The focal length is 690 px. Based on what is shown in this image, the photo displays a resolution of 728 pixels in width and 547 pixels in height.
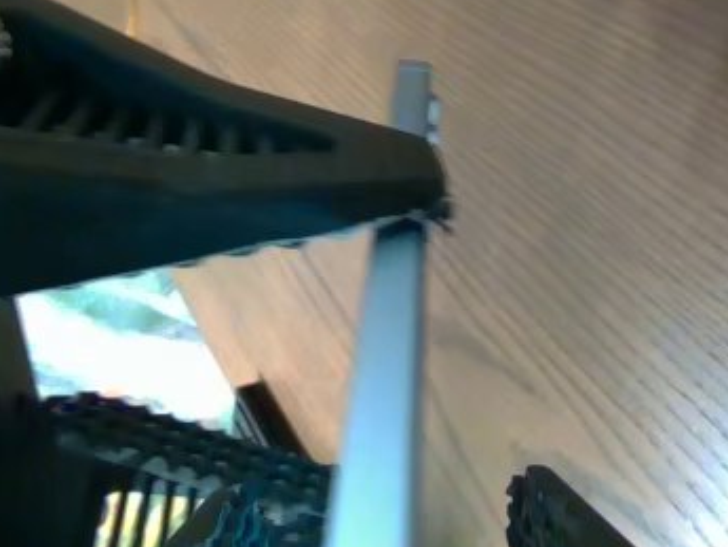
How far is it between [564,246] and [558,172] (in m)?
0.026

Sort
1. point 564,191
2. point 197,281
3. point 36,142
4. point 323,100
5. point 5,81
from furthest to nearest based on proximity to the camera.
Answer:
point 197,281 → point 323,100 → point 564,191 → point 5,81 → point 36,142

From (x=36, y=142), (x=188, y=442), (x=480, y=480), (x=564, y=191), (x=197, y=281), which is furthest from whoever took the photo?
(x=197, y=281)

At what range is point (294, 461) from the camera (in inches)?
5.63

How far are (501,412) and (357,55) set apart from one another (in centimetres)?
18.1

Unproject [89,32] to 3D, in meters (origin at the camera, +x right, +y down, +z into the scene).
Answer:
(-0.038, -0.033, 0.094)

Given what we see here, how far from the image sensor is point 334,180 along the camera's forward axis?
0.280 ft

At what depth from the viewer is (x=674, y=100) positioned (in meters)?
0.196

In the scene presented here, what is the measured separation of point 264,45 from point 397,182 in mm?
365

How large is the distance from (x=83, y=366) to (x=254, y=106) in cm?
90.2

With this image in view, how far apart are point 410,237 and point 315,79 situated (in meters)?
0.304

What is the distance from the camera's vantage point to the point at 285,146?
0.094 metres

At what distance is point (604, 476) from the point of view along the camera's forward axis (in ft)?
0.790

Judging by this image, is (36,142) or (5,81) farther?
(5,81)

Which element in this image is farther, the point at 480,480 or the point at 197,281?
the point at 197,281

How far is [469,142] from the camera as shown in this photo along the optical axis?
0.899 feet

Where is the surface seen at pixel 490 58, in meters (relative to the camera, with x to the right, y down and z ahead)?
(0.047, -0.080, 0.257)

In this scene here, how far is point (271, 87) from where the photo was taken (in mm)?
424

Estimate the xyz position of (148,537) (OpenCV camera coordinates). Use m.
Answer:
(-0.043, 0.052, 0.134)

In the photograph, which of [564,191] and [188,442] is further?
[564,191]

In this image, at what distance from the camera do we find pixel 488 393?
0.290 metres

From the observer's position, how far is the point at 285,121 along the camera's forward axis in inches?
3.66

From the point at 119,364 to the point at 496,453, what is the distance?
0.754 metres
